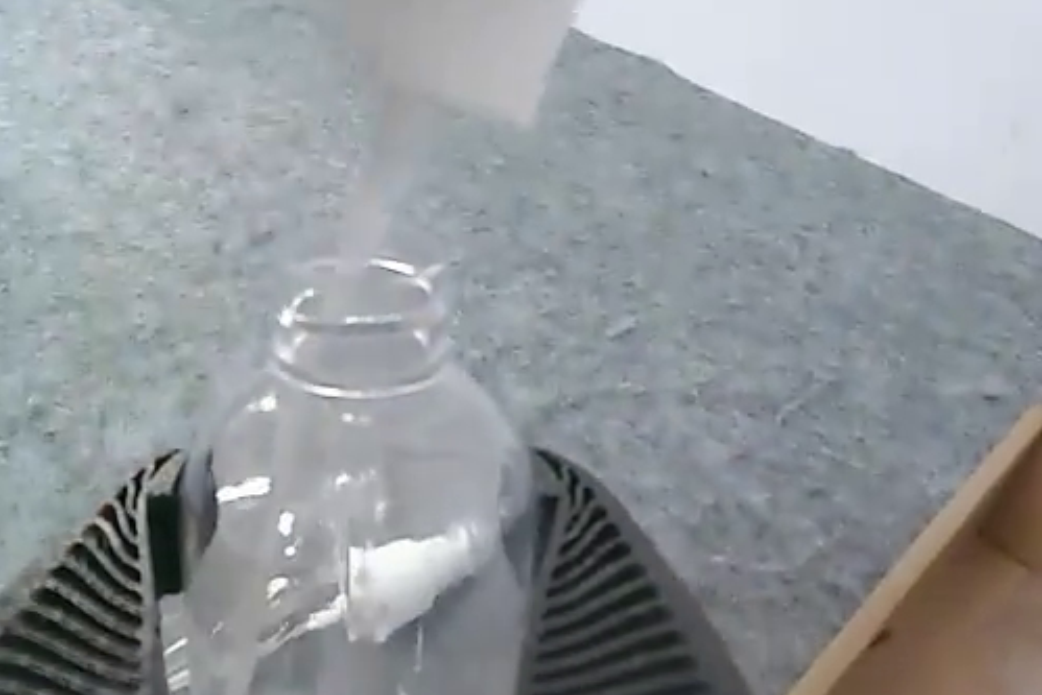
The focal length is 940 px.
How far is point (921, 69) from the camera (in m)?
0.408
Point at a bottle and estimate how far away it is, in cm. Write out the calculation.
Pixel: (360, 508)
Edges: (184, 518), (535, 518)
Span in pixels = 535 − 184 = 351 px
Real span ≈ 4.2 cm
Depth = focal length × real span ÷ span in pixels = 940 × 4.2 ÷ 351 = 11.2 cm
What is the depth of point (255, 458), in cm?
11.8
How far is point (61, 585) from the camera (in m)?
0.094
